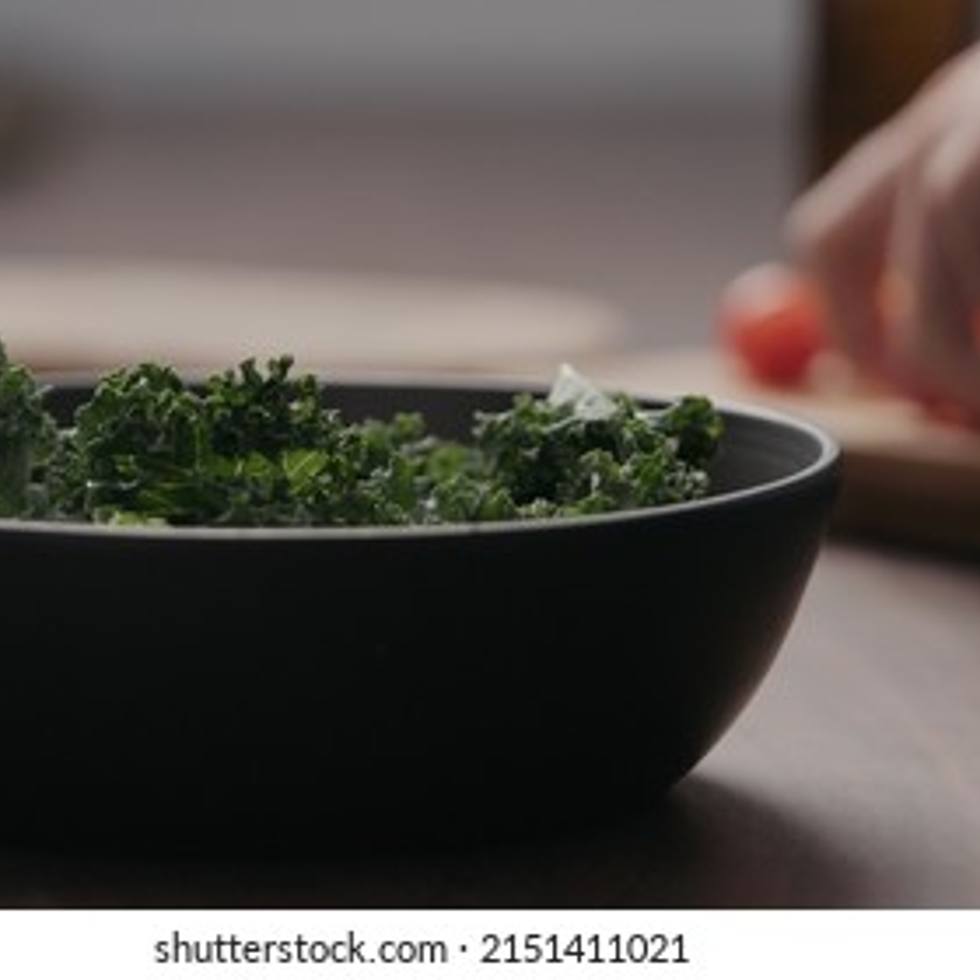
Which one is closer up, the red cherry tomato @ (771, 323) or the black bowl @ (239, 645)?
The black bowl is closest.

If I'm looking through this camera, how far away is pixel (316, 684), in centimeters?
I'd estimate 72.1 centimeters.

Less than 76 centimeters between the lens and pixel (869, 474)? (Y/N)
N

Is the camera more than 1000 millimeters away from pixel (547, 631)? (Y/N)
N

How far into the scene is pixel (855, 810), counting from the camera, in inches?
Depth: 31.7 inches.

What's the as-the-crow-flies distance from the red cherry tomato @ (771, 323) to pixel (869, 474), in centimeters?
I'd say 13.4 centimeters.

